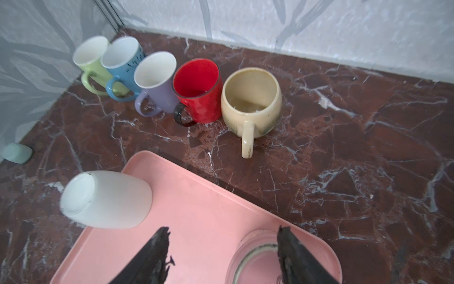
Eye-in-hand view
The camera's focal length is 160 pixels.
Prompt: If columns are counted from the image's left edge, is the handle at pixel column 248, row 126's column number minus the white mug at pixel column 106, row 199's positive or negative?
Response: Positive.

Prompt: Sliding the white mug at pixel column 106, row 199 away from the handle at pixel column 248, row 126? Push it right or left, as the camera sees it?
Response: Left.

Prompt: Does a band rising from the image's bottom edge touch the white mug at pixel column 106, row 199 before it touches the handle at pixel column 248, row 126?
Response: Yes.

